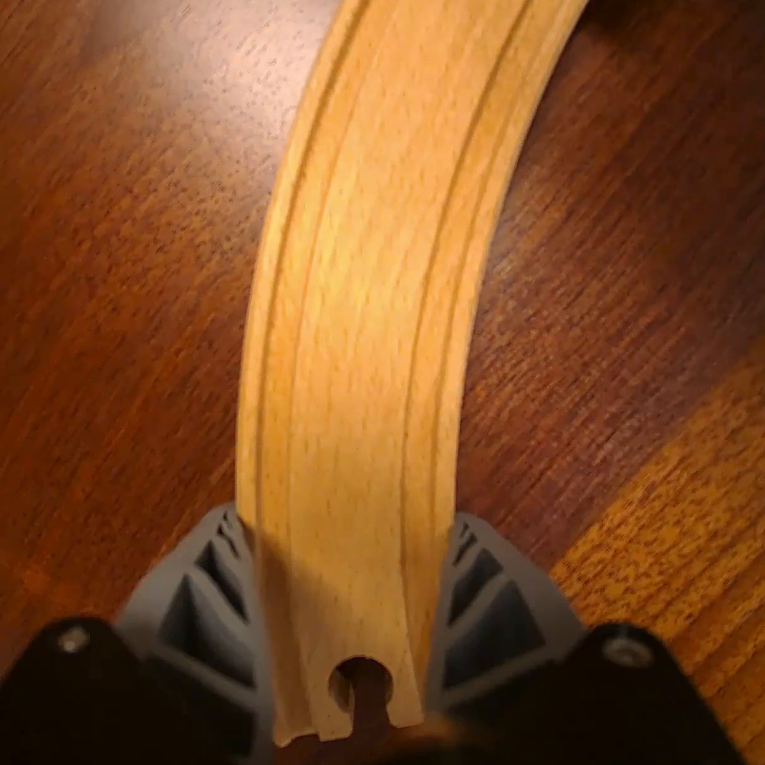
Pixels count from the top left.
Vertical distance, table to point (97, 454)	0.000 m
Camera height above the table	0.122 m
